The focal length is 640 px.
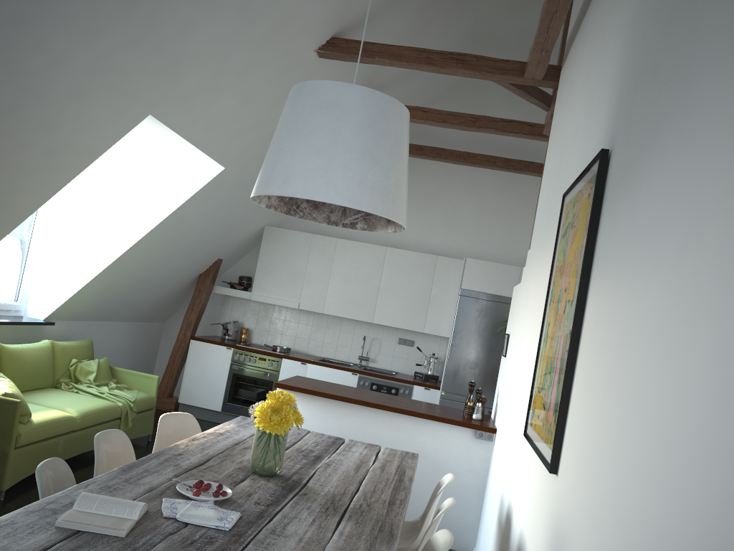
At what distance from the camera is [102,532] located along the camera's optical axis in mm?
1857

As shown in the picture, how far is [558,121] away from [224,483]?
10.2 ft

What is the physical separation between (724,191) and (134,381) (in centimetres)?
575

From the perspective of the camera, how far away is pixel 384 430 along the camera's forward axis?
4.73 meters

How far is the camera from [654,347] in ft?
4.72

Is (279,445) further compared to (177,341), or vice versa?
(177,341)

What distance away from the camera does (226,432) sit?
11.3 feet

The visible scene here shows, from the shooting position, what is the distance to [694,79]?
1504 millimetres

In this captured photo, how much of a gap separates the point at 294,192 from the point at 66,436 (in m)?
3.18

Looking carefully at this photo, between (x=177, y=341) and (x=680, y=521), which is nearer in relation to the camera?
(x=680, y=521)

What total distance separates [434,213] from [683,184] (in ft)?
21.1

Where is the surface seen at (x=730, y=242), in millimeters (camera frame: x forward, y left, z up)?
(1135, -648, 59)

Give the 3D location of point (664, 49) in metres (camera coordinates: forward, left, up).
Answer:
(1.83, -0.86, 0.65)

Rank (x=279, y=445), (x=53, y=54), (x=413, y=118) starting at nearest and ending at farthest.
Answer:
(x=279, y=445), (x=53, y=54), (x=413, y=118)

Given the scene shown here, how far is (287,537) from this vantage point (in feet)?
6.92

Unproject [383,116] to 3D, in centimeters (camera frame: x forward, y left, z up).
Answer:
(260, -7, 65)

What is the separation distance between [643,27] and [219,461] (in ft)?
7.93

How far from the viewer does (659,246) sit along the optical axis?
154cm

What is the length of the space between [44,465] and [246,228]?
16.9 ft

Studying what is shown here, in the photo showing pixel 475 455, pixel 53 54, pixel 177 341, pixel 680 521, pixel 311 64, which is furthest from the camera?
pixel 177 341

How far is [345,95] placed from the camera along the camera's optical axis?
8.39 feet

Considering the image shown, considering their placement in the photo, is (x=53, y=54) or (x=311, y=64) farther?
(x=311, y=64)

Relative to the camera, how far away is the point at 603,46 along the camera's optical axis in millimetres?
2927
